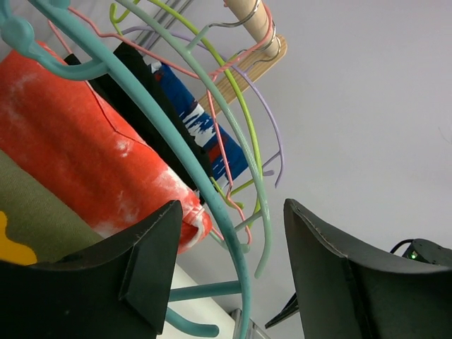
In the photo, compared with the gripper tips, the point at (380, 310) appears lower.
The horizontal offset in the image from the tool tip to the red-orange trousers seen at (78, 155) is 14.5 cm to the left.
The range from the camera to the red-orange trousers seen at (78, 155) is 25.9 cm.
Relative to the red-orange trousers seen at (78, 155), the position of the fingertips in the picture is lower.
